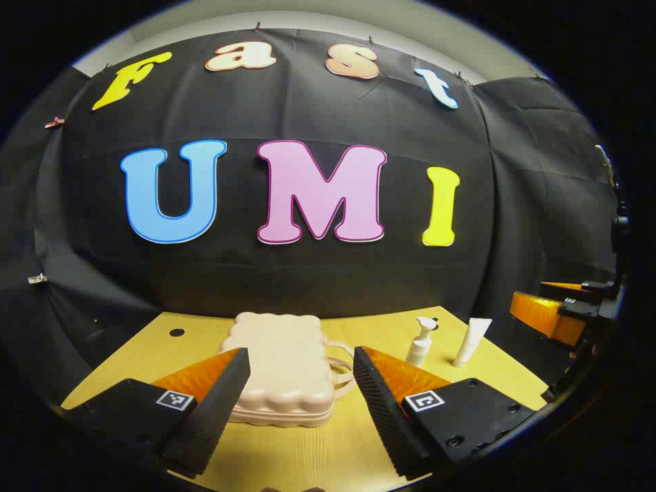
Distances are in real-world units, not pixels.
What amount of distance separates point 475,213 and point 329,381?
0.808m

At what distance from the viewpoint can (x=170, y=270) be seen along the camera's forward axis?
21.27 inches

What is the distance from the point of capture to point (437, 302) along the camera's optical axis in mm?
728

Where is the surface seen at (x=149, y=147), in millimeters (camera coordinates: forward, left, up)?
(425, 518, 345)

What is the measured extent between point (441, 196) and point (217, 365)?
0.772 metres

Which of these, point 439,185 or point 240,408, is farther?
point 439,185

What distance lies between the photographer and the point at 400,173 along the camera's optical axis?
62.1 centimetres

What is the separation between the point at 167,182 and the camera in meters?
0.468

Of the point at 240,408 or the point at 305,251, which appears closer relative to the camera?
the point at 240,408

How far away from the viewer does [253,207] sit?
1.816 feet

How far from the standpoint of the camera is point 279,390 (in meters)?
0.256

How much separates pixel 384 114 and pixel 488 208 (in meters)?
0.586

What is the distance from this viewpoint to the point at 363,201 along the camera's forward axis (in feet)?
1.974

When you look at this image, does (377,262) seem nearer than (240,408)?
No

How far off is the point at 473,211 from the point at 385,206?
0.403 metres

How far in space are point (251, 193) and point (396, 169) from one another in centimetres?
43.8

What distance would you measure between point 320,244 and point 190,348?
508 millimetres

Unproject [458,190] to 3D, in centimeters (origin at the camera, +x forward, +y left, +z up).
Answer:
(67.6, -48.1, 22.9)

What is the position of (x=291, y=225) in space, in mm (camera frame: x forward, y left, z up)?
(573, 97, 63)

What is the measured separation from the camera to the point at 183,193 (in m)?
0.486

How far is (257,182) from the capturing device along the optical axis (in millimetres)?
541
